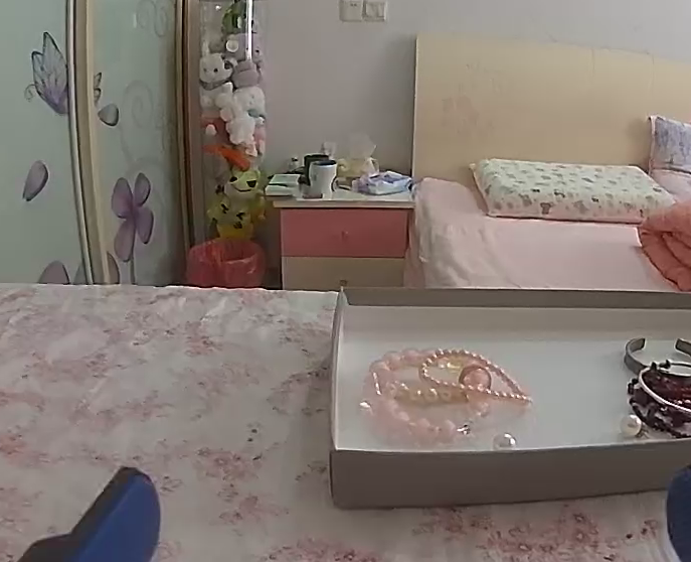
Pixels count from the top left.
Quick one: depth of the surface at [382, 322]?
46.6 cm

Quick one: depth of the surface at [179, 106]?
226.3 cm

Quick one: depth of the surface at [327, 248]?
212.2 cm

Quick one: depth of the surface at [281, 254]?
214.3 cm

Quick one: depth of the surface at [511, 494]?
28.2 cm

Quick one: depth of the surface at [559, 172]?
205.7 cm

